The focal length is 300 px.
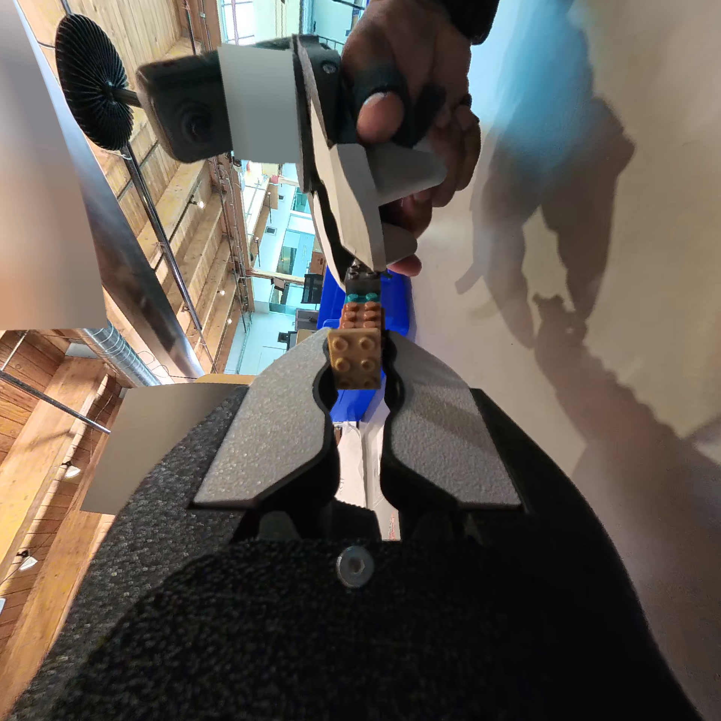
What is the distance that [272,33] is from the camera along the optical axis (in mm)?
4641

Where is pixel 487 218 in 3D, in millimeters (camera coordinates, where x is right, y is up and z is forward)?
(94, 105, 225)

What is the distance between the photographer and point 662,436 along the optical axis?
99 millimetres

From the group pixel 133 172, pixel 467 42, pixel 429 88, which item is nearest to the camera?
pixel 429 88

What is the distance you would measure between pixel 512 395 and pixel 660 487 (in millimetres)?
78

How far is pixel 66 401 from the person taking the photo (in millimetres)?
3047

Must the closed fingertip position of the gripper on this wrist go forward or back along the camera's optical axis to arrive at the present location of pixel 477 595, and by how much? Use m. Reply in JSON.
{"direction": "back", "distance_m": 0.097}

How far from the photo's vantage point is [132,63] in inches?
133.17

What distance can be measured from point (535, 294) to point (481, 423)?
0.12m

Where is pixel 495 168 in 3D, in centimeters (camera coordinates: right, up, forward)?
(10.0, 14.3, 22.4)

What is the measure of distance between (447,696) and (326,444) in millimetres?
46

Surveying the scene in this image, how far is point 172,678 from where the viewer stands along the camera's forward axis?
1.51 inches

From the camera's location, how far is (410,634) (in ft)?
0.14

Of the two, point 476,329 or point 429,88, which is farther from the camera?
point 476,329

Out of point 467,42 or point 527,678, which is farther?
point 467,42

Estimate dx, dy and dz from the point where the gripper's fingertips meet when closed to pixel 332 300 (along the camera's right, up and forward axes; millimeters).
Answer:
(-53, 104, 443)

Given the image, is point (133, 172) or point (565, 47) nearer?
point (565, 47)

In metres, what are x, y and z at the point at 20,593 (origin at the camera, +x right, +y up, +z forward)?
(-3.473, -2.379, 3.093)

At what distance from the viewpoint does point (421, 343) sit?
1.045 ft

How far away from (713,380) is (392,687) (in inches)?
4.61

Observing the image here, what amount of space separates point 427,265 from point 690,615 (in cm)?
30.8

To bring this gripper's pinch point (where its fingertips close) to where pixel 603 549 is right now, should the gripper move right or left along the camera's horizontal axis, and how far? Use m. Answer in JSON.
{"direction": "right", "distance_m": 0.045}

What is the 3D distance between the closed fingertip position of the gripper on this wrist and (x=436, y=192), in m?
0.12

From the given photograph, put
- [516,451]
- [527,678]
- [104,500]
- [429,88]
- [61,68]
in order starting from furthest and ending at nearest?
[61,68] > [104,500] > [429,88] > [516,451] > [527,678]

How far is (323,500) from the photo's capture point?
76 millimetres

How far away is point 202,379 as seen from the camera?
2.347 ft

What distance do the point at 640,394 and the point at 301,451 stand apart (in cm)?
11.9
